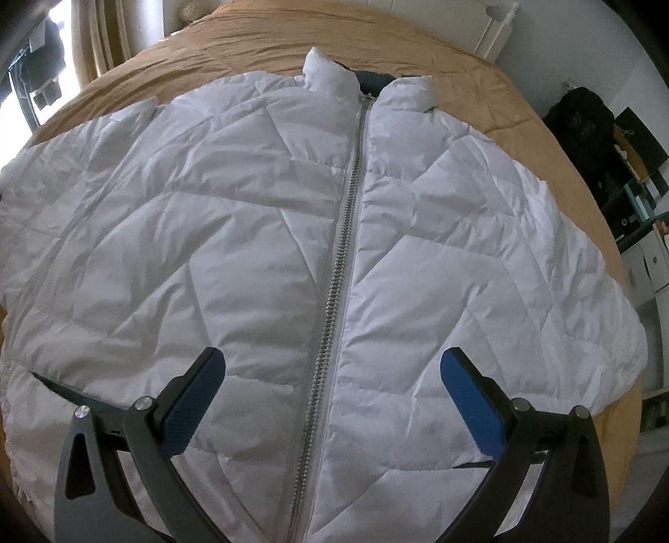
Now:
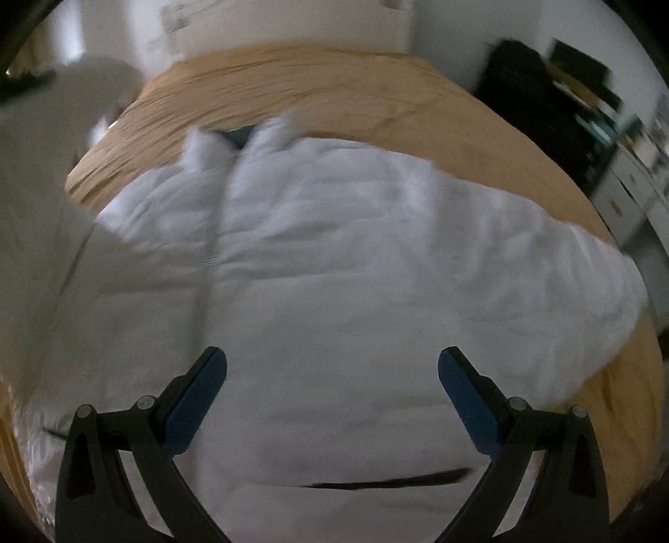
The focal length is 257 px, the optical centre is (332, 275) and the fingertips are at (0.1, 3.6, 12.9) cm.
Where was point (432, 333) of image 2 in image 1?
[545, 337]
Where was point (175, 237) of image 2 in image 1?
[304, 152]
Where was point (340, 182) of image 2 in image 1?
[483, 170]
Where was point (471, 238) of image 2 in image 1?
[565, 264]
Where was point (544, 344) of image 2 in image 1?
[593, 368]
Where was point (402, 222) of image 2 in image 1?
[530, 230]
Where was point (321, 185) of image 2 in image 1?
[469, 165]
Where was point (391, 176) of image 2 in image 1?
[520, 183]
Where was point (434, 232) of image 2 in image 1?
[550, 250]
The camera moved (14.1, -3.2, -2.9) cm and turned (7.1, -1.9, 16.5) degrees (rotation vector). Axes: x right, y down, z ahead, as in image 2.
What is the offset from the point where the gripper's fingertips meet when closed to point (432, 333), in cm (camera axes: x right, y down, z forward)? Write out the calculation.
Match in image 1: (545, 337)
Lens distortion: too large to triangulate
Depth ≈ 19.6 cm
Right of the camera ≈ 8.3 cm
Down from the camera ≈ 4.8 cm
Offset = (right, down, depth) − fingertips = (8.3, 4.8, 19.6) − (0.1, 3.6, 12.9) = (8.2, 1.2, 6.7) cm
Between the fingers? no
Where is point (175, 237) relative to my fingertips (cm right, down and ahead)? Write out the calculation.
Match in image 1: (304, 152)
Lens distortion: too large to triangulate
Depth ≈ 26.1 cm
Right of the camera ≈ -18.5 cm
Down from the camera ≈ -4.6 cm
Offset = (right, down, depth) − fingertips = (-18.5, -4.6, 26.1) − (0.1, 3.6, 12.9) = (-18.6, -8.2, 13.2) cm
Between the fingers? no
